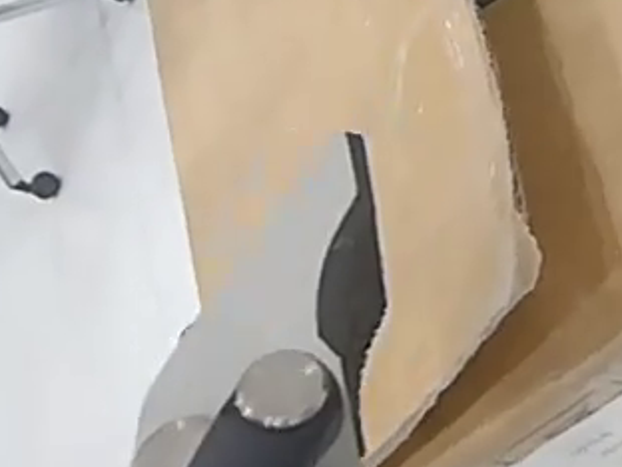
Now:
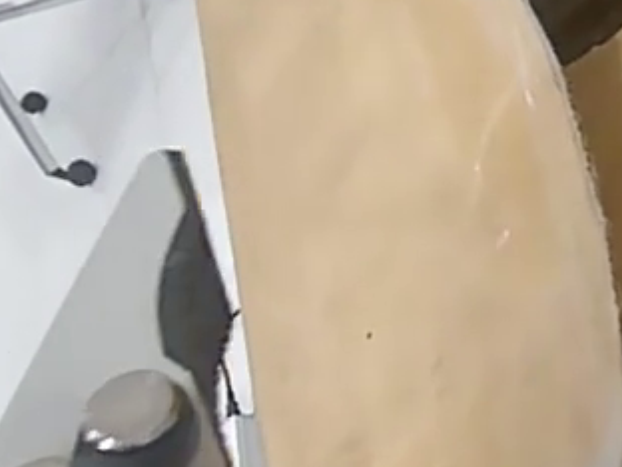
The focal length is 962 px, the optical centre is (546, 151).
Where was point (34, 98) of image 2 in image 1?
out of view
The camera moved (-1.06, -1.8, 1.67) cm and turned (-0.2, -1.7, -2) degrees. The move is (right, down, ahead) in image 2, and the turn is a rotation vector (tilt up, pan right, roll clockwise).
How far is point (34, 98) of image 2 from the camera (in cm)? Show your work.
Same point in image 1: out of view, so can't triangulate
Estimated depth ~ 241.8 cm
